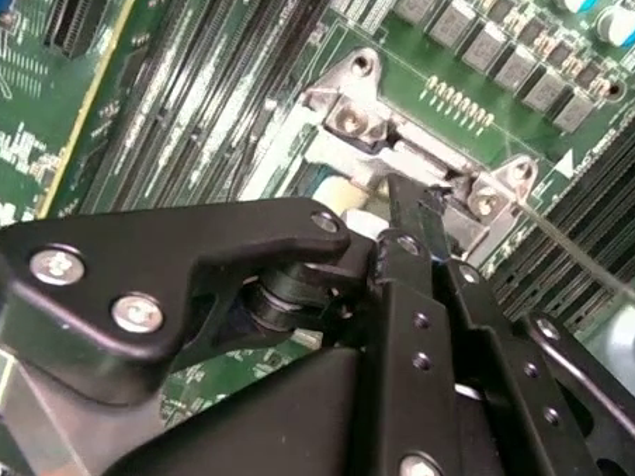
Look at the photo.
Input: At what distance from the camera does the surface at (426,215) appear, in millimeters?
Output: 143
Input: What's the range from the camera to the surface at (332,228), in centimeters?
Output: 11.3
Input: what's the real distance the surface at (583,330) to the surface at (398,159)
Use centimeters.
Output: 9.4
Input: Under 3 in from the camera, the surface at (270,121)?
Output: no
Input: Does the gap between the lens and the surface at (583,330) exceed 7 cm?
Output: yes
